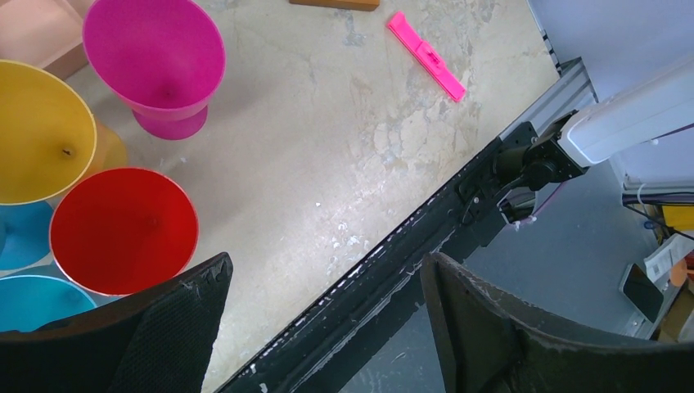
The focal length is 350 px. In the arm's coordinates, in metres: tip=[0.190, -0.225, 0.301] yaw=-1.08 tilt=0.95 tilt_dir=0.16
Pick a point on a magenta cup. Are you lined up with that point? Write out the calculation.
Magenta cup: pixel (152, 38)
Spot straight below the gripper: (241, 231)
Error right in the image ≈ -0.086 m
Error up in the image ≈ 0.158 m
Image right, in the arm's axes = (cos(yaw), sin(yaw)) = (cos(-1.08), sin(-1.08)) = (0.471, -0.882)
Image up, in the arm's axes = (-sin(yaw), cos(yaw)) = (0.882, 0.471)
Move = error right * image right + error up * image up = -0.086 * (0.471, -0.882) + 0.158 * (0.882, 0.471) = (0.099, 0.150) m
Goal = tip + move = (0.190, -0.225) + (0.099, 0.150) = (0.289, -0.075) m
Length of the move = sqrt(0.099^2 + 0.150^2) = 0.180 m
Lined up (within 0.02 m)? 0.180 >= 0.02, so no
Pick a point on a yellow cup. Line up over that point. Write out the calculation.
Yellow cup: pixel (59, 146)
Spot straight below the gripper: (241, 231)
Error right in the image ≈ -0.159 m
Error up in the image ≈ 0.076 m
Image right, in the arm's axes = (cos(yaw), sin(yaw)) = (cos(-1.08), sin(-1.08)) = (0.471, -0.882)
Image up, in the arm's axes = (-sin(yaw), cos(yaw)) = (0.882, 0.471)
Move = error right * image right + error up * image up = -0.159 * (0.471, -0.882) + 0.076 * (0.882, 0.471) = (-0.008, 0.176) m
Goal = tip + move = (0.190, -0.225) + (-0.008, 0.176) = (0.182, -0.049) m
Length of the move = sqrt((-0.008)^2 + 0.176^2) = 0.176 m
Lined up before moving (within 0.02 m)? 0.176 >= 0.02, so no
